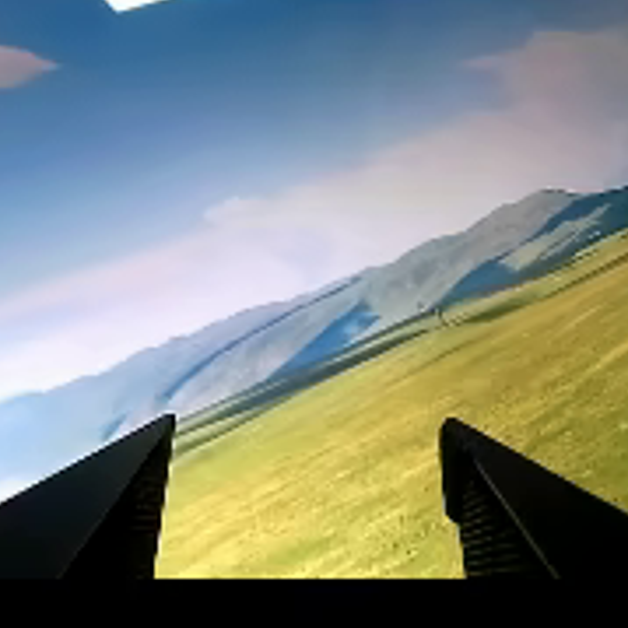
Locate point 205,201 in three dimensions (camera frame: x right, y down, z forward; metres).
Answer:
(-0.091, -0.095, 0.707)

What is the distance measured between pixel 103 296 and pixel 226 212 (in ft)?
0.430

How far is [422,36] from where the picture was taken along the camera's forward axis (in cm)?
87.0

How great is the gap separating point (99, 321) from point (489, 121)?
0.441 m

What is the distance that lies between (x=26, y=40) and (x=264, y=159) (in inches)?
8.80

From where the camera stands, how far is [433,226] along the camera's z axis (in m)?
0.757

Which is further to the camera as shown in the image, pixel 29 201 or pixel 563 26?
pixel 563 26

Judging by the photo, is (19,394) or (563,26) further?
(563,26)

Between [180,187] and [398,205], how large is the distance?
195 millimetres

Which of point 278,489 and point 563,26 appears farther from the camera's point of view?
point 563,26

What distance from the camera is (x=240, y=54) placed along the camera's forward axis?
793 millimetres

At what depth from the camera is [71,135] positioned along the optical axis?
2.301ft

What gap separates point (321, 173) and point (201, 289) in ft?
0.550

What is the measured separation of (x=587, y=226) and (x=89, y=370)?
48.0 centimetres

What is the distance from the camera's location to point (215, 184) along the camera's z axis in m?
0.719

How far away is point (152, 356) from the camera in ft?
2.064

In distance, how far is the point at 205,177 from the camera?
71.9 cm

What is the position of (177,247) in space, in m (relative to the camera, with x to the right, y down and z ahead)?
(-0.111, -0.054, 0.679)

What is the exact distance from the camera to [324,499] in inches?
23.73

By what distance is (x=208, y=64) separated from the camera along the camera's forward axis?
0.777 meters

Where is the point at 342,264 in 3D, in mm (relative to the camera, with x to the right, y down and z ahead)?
(24, -42, 712)
